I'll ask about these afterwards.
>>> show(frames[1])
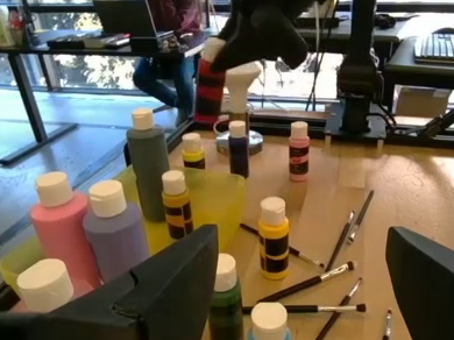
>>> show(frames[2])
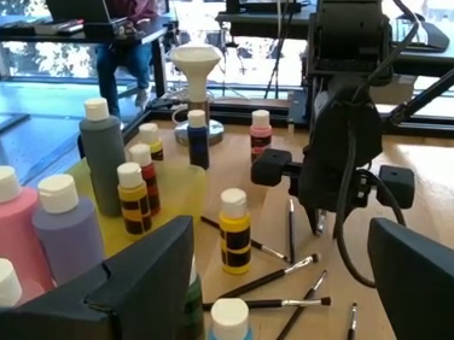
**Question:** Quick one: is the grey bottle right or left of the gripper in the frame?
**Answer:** left

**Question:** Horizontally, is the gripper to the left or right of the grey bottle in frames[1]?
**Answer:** right

